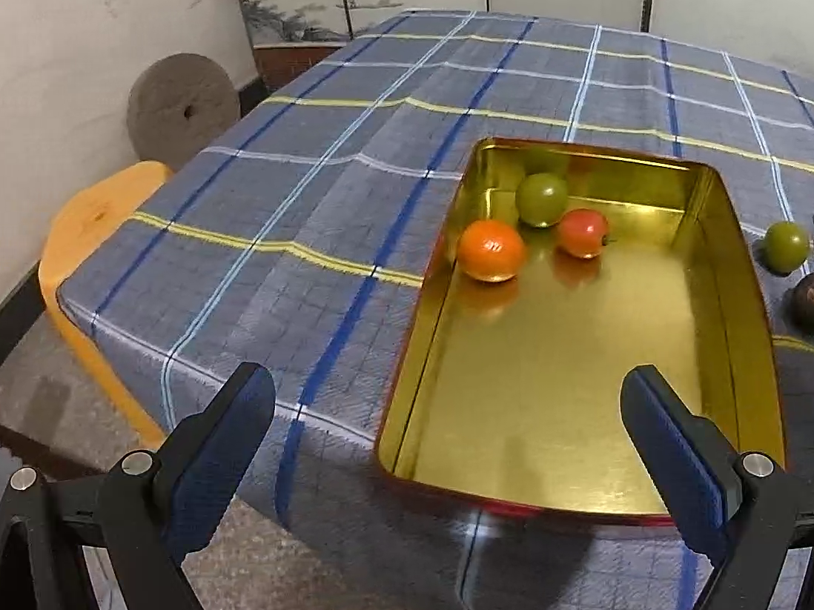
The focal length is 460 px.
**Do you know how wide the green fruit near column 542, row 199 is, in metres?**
Approximately 0.036 metres.

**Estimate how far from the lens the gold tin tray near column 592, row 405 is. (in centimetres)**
Approximately 21.7 centimetres.

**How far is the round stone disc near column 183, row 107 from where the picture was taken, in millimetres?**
Approximately 1356 millimetres.

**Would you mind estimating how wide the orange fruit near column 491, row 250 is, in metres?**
Approximately 0.041 metres.

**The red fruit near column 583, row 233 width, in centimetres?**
Approximately 3.3 centimetres.

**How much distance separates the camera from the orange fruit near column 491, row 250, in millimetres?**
Approximately 261 millimetres.

